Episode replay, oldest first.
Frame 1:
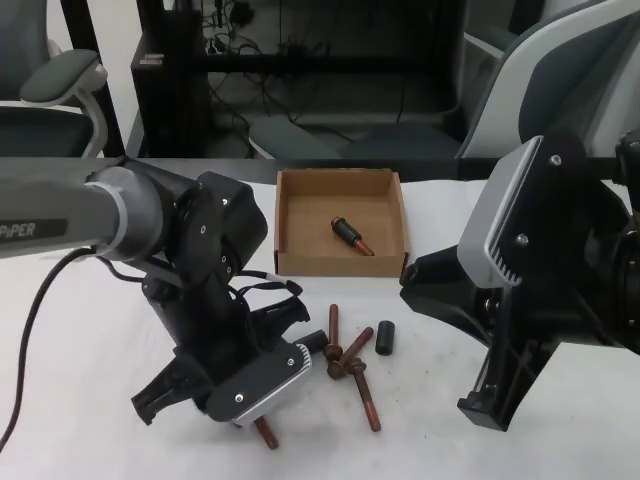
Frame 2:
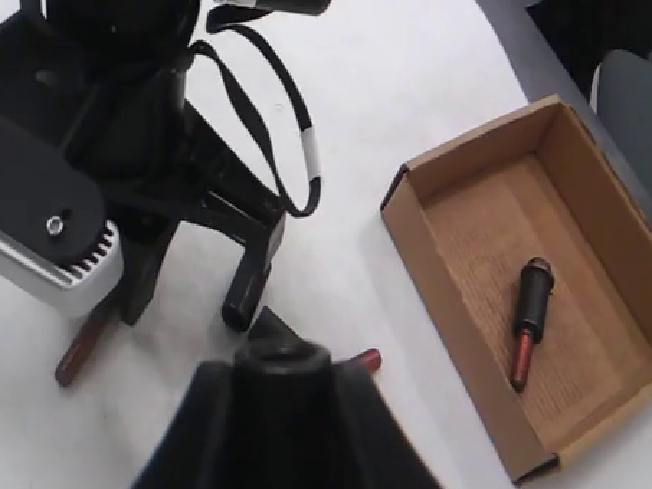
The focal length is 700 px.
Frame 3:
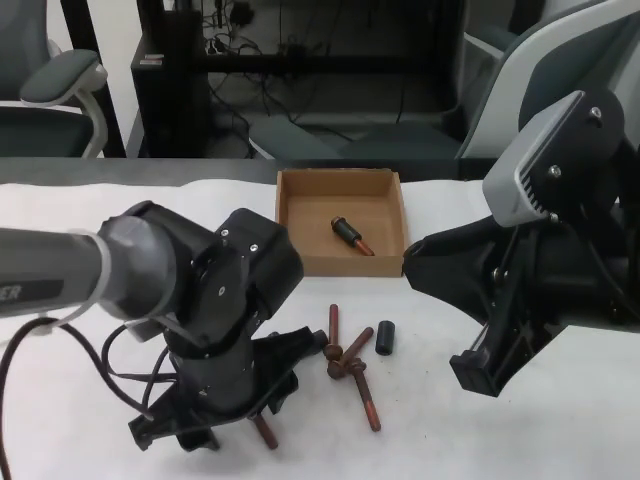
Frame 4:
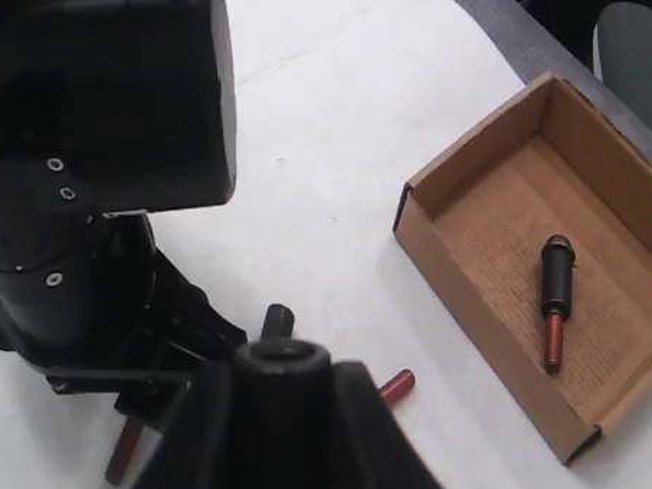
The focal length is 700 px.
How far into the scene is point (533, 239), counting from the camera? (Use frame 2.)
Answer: It's about 43 cm away.
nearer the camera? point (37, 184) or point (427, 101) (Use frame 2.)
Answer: I'd say point (37, 184).
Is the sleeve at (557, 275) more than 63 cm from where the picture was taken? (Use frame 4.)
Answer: no
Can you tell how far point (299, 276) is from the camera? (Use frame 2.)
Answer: Point (299, 276) sits about 37 cm away.
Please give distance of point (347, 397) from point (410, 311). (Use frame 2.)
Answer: Roughly 28 cm.
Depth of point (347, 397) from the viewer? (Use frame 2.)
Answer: 11 cm, roughly.
